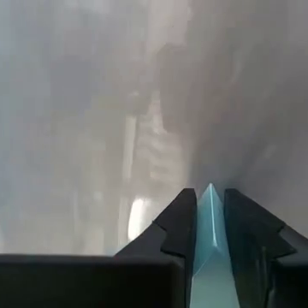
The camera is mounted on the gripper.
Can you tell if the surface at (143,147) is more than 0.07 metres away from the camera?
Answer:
Yes.
